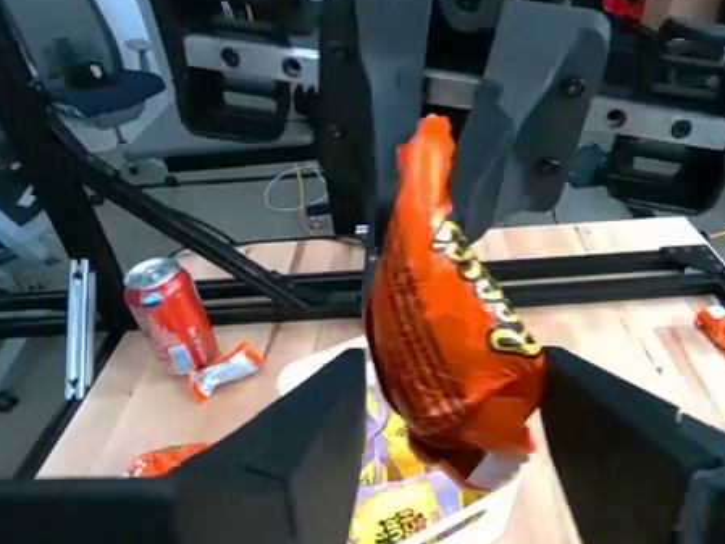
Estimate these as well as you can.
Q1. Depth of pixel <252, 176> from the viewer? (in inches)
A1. 123.7 in

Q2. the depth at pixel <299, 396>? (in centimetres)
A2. 8.2 cm

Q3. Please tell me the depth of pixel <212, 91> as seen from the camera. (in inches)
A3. 7.5 in

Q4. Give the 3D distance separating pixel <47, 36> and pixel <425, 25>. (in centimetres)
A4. 331.3 cm

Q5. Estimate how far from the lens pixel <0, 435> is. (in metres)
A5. 1.662 m

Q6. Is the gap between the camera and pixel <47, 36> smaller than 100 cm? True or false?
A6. false

